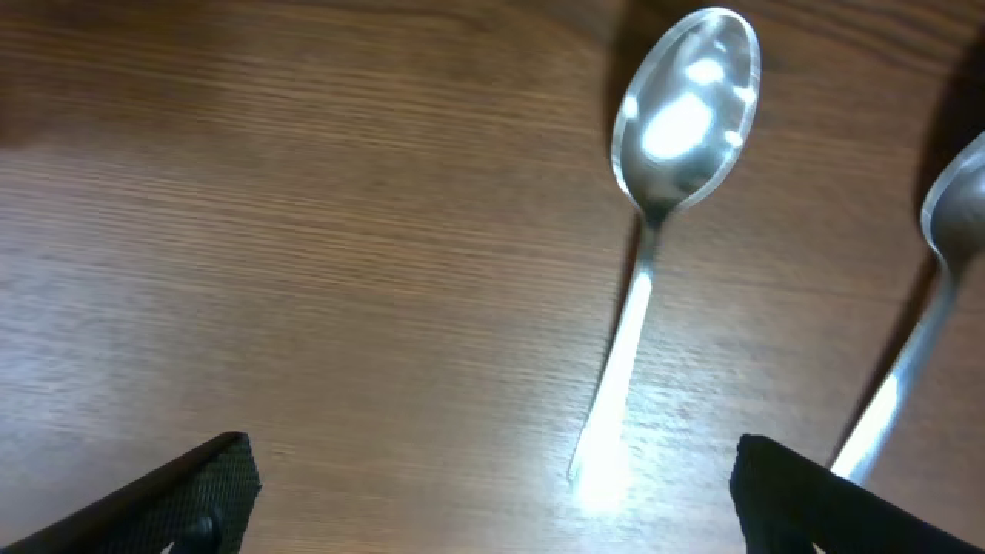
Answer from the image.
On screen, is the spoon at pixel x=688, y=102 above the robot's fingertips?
yes
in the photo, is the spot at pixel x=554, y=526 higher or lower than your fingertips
lower
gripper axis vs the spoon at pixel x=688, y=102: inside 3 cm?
no
